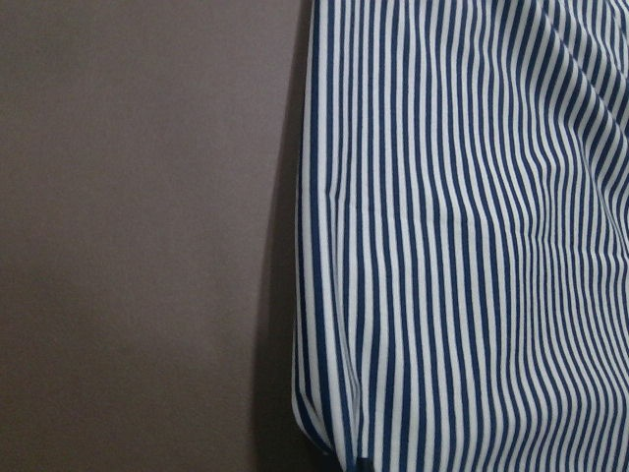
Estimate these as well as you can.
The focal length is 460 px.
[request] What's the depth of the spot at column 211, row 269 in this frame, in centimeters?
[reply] 16 centimeters
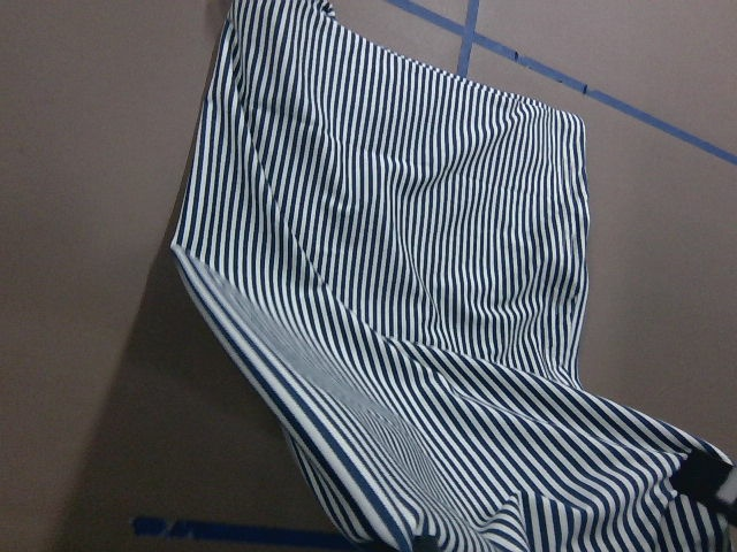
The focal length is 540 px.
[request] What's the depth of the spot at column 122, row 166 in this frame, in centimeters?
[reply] 34 centimeters
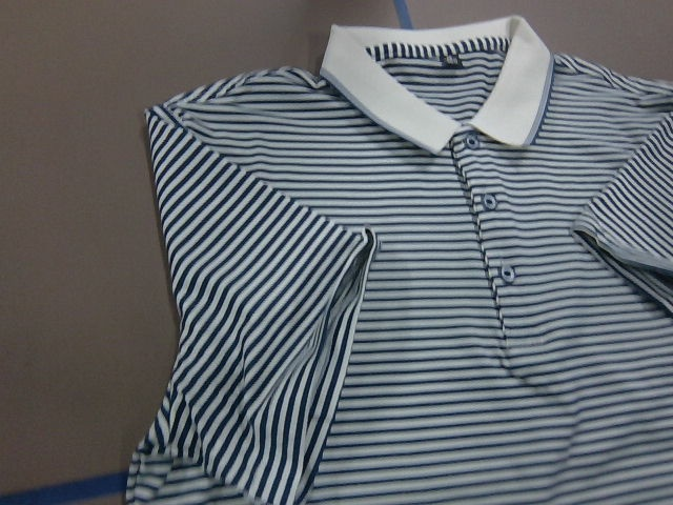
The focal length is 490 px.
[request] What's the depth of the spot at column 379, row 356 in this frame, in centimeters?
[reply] 28 centimeters
